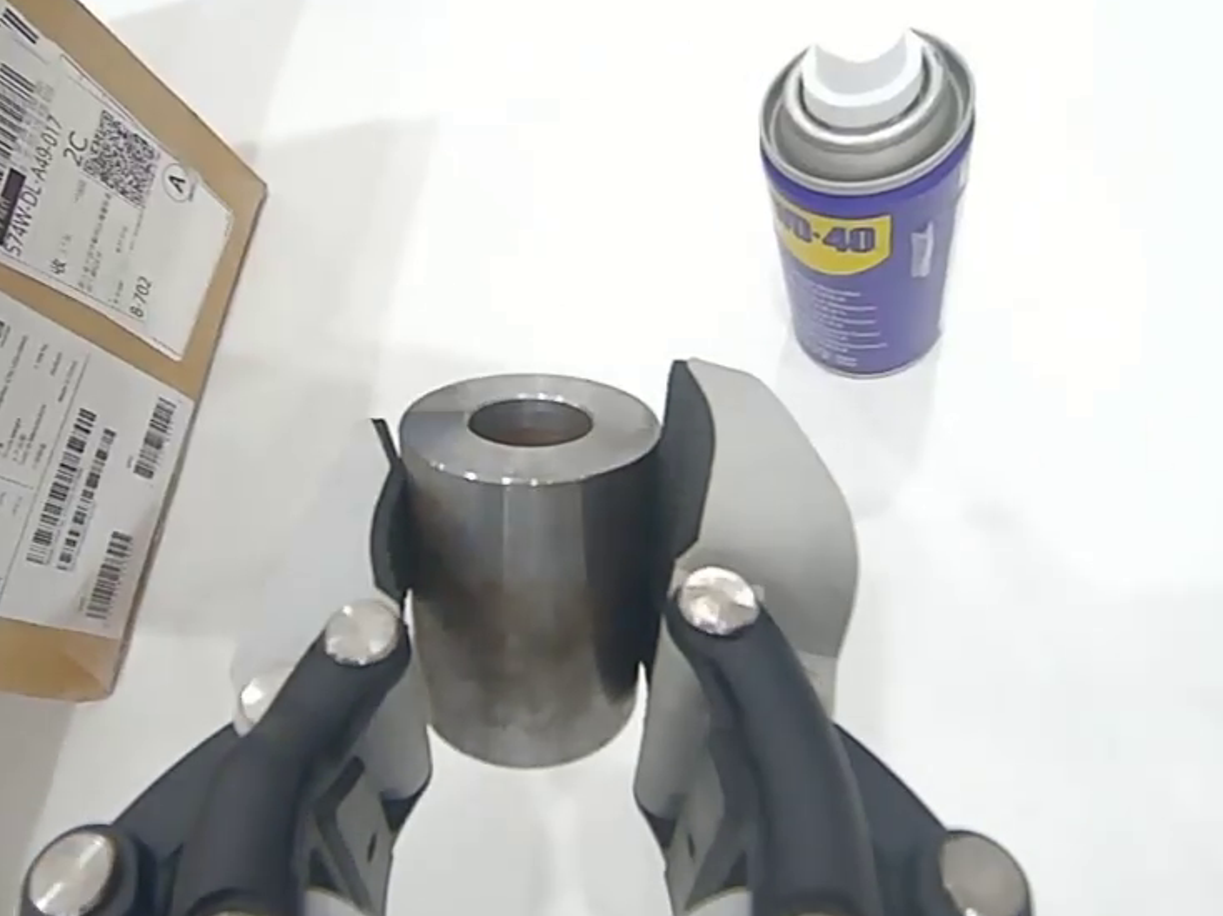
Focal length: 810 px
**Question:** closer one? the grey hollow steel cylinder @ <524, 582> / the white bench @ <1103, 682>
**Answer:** The grey hollow steel cylinder.

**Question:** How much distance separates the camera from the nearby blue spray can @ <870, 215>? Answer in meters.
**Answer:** The nearby blue spray can @ <870, 215> sits about 0.173 m away.

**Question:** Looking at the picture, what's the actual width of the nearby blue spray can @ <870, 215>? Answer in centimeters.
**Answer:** 4.2 cm or so.

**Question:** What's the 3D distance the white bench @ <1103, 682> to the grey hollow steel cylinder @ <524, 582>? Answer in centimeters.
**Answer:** I get 17.1 cm.

